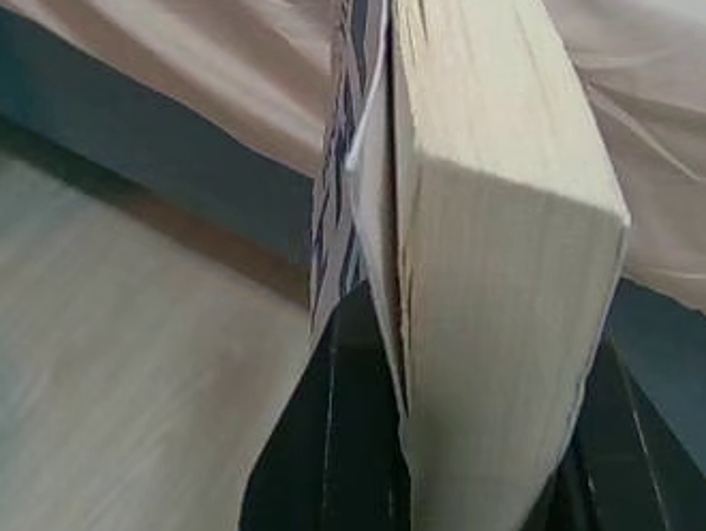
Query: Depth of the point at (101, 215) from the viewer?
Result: Estimated at 91.1 centimeters.
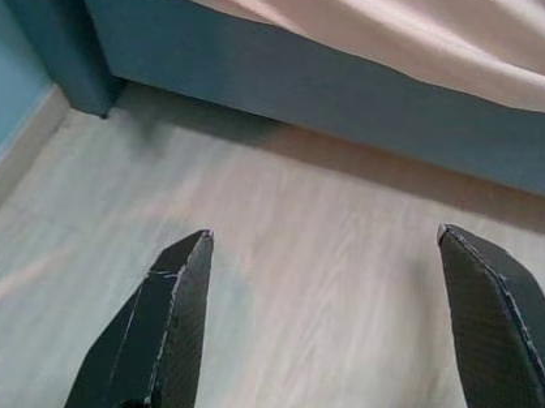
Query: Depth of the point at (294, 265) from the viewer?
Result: Estimated at 76.5 centimeters.
